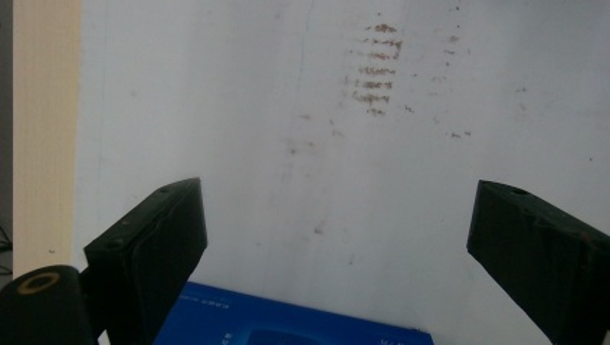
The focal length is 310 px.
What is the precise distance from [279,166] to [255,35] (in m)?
0.11

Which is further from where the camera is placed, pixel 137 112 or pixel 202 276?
pixel 202 276

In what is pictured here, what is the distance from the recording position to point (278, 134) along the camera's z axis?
27.3 cm

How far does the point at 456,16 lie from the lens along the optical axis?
9.54 inches

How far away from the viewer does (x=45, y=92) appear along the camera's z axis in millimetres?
304

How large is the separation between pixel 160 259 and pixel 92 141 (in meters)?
0.28

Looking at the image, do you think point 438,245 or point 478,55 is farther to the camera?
point 438,245

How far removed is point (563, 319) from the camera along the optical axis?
0.06 metres

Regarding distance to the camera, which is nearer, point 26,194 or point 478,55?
point 478,55

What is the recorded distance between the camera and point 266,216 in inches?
11.33

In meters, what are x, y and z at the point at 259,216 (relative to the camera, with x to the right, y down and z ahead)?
(-0.042, 0.040, 0.289)

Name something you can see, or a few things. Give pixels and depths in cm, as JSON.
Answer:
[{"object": "blue box", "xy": [288, 324], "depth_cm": 27.4}]

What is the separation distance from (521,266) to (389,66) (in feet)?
0.70

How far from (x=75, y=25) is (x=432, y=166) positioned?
1.121 ft

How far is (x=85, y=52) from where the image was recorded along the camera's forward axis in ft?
0.92

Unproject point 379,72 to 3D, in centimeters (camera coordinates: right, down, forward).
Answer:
(6.0, -8.2, 25.5)

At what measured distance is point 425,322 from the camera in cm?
29.0

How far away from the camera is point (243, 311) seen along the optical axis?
0.922 feet
